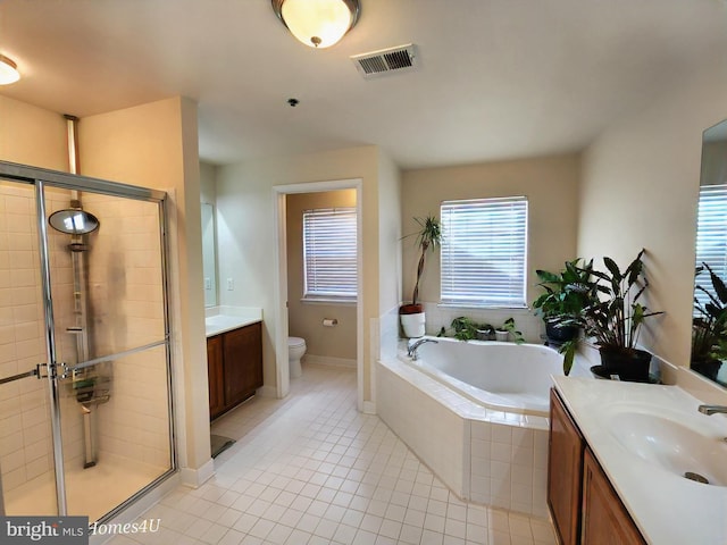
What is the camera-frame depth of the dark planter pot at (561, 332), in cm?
292.4
